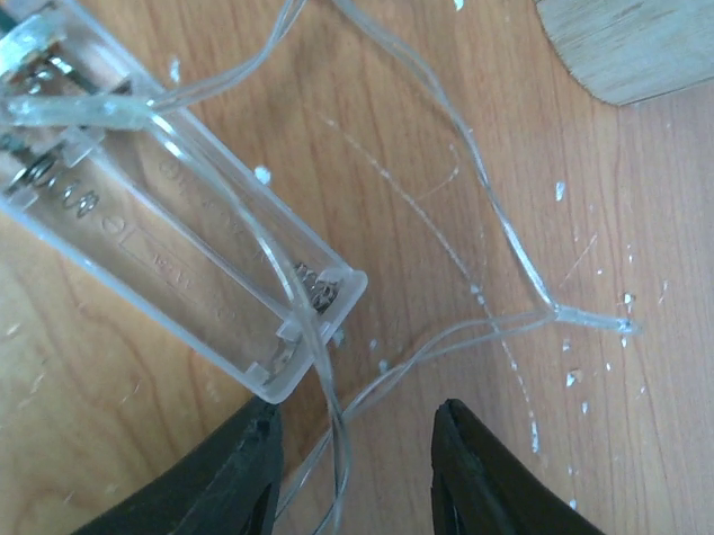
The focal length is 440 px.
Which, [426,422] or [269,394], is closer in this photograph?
[269,394]

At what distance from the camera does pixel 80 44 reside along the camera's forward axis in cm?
7.9

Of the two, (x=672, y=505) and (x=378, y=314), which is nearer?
(x=378, y=314)

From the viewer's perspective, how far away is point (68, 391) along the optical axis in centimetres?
8.0

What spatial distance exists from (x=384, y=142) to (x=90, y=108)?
6.5cm

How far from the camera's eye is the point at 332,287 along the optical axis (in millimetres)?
105

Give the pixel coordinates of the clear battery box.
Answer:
(164, 222)

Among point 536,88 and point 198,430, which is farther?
point 536,88

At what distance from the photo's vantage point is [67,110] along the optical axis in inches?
3.02

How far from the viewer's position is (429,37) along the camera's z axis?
119 mm

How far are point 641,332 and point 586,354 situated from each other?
0.117ft

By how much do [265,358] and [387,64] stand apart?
0.259ft

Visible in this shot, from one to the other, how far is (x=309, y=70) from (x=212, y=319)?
61 millimetres

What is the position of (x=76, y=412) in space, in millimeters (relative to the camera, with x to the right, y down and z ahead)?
(-52, 27, 80)

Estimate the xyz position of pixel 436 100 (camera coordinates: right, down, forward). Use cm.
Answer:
(2.2, -4.6, 12.0)

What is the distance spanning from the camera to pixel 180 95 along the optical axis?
88 mm

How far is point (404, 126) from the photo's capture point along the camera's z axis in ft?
0.378

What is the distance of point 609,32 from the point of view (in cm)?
13.0
